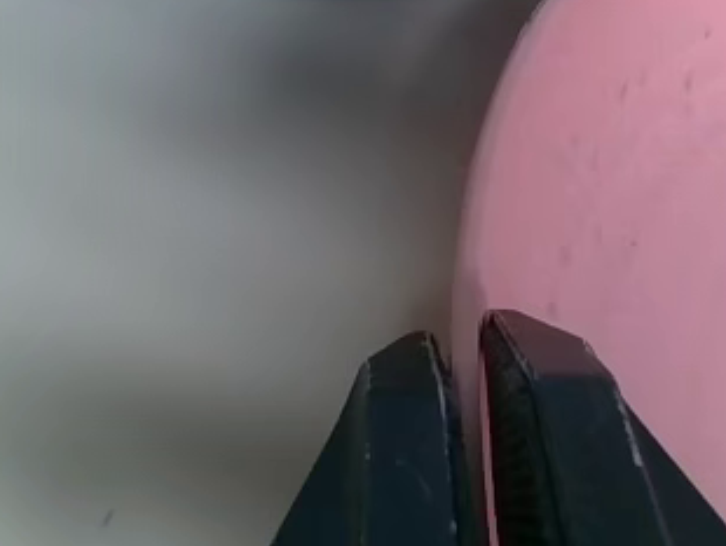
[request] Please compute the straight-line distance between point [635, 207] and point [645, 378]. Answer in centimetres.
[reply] 2.5 centimetres
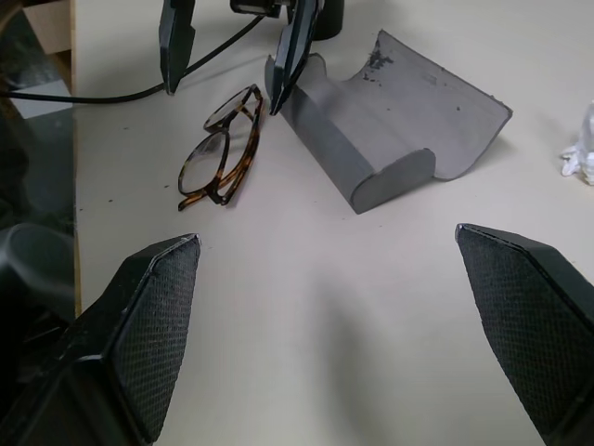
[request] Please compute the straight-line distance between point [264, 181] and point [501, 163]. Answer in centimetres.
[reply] 16.0 centimetres
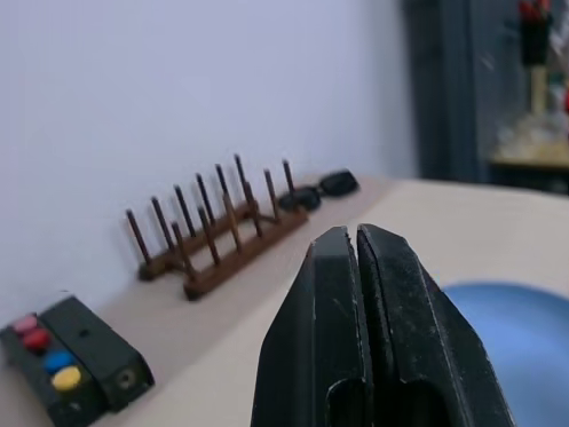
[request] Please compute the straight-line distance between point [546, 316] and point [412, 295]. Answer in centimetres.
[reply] 35.6 centimetres
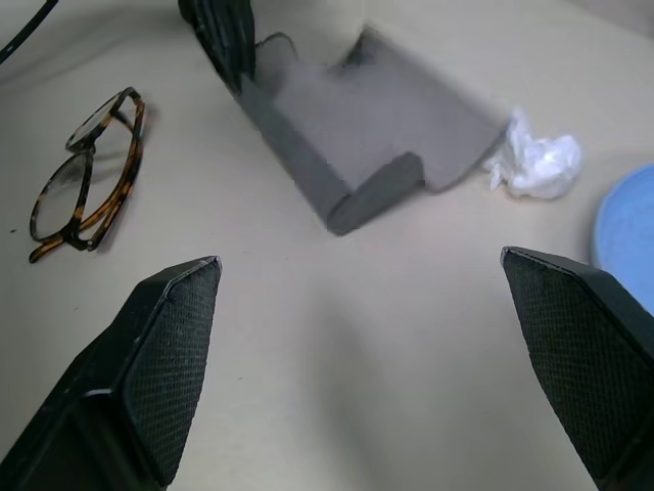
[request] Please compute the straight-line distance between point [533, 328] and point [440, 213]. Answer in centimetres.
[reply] 14.4 centimetres
